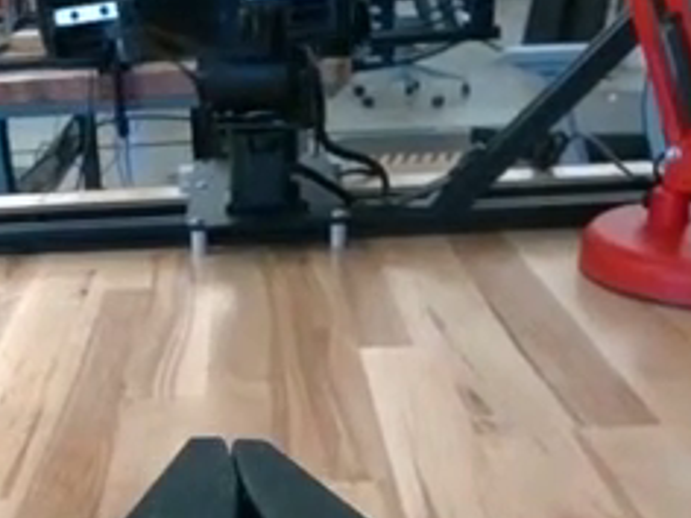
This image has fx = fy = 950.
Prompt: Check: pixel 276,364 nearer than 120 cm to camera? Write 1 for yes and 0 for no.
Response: 1

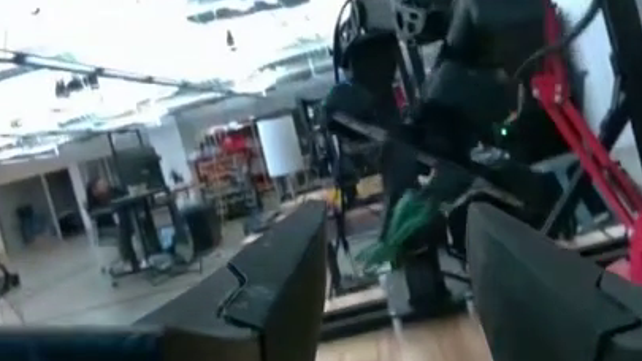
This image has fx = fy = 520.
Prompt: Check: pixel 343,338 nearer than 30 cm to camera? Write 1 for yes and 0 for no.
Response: 0

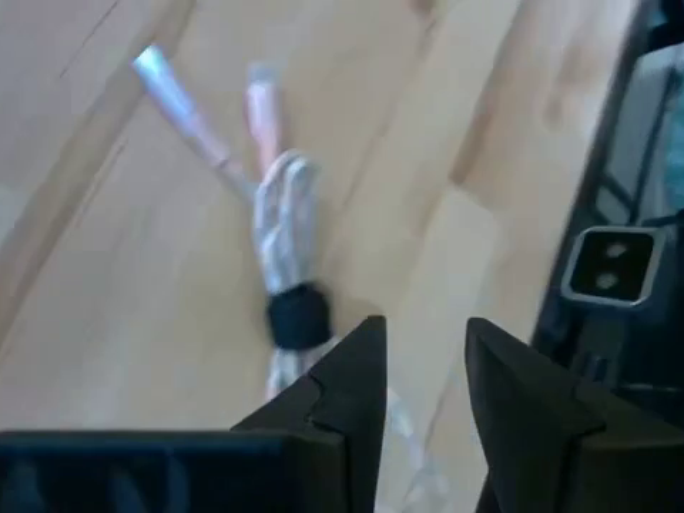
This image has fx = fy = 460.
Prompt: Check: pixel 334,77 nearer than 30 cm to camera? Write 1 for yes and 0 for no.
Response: 1

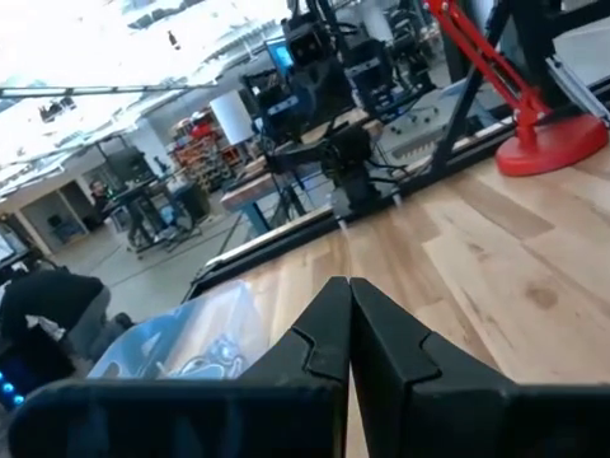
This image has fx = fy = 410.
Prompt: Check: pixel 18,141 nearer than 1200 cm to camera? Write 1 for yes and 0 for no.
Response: 1

